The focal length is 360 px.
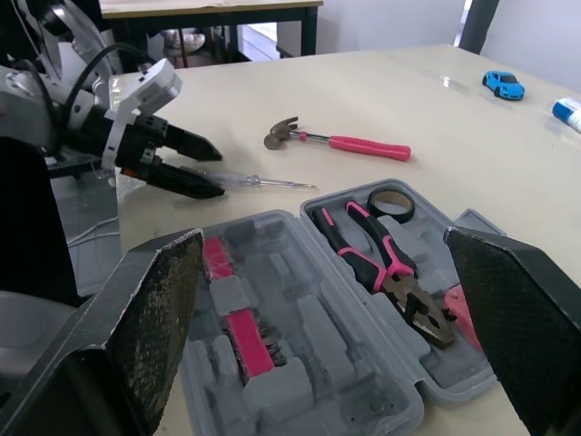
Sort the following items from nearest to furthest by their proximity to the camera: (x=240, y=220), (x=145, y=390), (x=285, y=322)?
(x=145, y=390), (x=285, y=322), (x=240, y=220)

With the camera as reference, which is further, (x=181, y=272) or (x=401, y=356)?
(x=401, y=356)

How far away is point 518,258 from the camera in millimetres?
72

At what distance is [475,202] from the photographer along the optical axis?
1.244 feet

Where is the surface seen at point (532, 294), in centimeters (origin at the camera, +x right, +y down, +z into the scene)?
(4.7, 1.5, 6.6)

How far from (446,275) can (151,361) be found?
0.814 ft

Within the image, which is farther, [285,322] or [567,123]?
[567,123]

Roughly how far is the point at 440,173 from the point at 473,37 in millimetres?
760

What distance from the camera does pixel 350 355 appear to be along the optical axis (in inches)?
8.87

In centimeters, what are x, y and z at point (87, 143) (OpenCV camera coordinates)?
(-18.7, -7.1, 32.8)

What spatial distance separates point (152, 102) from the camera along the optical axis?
0.330 m

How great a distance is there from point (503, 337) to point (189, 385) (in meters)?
0.180

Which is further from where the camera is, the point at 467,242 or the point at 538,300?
the point at 467,242

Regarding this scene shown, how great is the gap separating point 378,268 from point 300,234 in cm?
6.8

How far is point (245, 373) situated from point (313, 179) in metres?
0.243

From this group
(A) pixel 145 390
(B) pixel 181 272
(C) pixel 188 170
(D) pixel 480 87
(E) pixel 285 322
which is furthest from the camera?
(D) pixel 480 87

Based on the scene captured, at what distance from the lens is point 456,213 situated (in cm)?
36.2

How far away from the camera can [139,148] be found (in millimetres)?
336

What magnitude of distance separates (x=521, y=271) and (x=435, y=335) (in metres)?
0.174

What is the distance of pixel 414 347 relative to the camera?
0.220 meters

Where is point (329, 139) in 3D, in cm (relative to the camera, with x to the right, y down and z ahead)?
(5.2, -10.1, 44.9)

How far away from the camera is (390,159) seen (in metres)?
0.440

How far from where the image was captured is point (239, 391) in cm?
20.4
